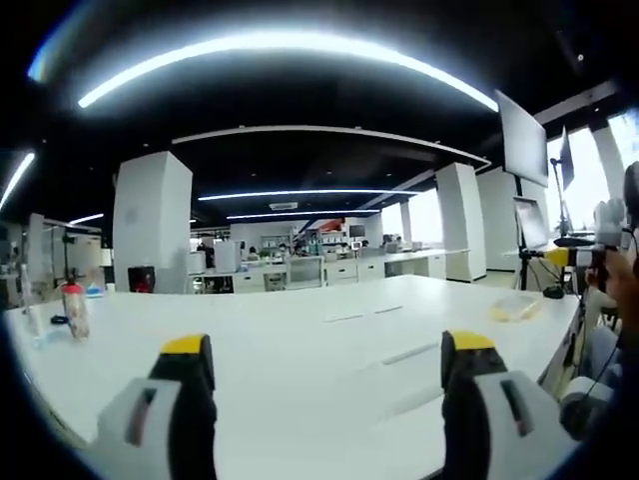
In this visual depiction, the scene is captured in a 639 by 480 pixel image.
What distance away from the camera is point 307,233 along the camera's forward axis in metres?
5.645

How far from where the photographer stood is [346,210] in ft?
19.325

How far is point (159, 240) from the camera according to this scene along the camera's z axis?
218.8cm

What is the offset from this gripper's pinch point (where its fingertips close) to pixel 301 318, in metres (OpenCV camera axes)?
(-0.079, 0.226, 0.573)

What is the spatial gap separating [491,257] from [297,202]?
5.273 metres

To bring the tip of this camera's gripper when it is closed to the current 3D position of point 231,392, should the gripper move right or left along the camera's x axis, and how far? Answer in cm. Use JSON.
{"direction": "left", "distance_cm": 15.9}

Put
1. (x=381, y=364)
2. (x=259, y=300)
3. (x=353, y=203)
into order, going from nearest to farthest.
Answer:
(x=381, y=364) → (x=259, y=300) → (x=353, y=203)

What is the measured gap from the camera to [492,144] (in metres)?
3.093

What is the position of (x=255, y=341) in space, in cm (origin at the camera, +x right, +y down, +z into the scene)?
(-18.8, 27.8, 50.3)

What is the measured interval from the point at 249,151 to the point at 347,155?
1876 millimetres

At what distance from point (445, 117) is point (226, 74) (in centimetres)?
318.7

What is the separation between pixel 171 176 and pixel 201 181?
1.611 meters

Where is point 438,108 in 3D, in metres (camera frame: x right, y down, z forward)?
(1.719, -1.957, 2.365)

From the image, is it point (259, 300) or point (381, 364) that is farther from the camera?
point (259, 300)

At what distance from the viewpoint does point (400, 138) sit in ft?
10.304

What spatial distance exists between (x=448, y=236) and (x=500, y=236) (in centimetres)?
141.9

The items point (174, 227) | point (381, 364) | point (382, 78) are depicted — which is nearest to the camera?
point (381, 364)

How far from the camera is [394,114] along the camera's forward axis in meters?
2.635

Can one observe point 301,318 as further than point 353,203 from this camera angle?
No

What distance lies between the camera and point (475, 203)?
12.719ft

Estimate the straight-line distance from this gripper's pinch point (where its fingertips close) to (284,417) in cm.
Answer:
23.1

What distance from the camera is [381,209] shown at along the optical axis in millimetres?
6127

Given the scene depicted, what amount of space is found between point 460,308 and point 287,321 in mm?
592

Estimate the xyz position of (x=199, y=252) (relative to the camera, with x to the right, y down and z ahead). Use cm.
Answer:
(-169.6, 18.0, 249.7)

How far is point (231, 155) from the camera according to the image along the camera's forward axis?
329.7 cm

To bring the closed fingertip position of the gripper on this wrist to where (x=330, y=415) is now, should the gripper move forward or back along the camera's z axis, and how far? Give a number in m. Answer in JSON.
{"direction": "forward", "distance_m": 0.097}
